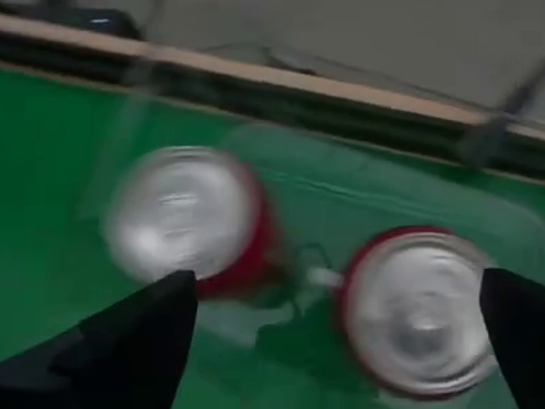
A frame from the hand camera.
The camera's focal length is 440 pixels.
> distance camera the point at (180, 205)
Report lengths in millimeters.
approximately 165 millimeters
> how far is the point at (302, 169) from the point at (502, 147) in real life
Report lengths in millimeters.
approximately 127 millimeters
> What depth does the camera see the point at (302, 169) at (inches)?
approximately 11.8 inches
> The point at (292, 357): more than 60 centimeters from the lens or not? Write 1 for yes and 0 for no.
0
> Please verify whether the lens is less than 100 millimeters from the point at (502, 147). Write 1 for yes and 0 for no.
0
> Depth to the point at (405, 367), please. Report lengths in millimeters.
approximately 160 millimeters
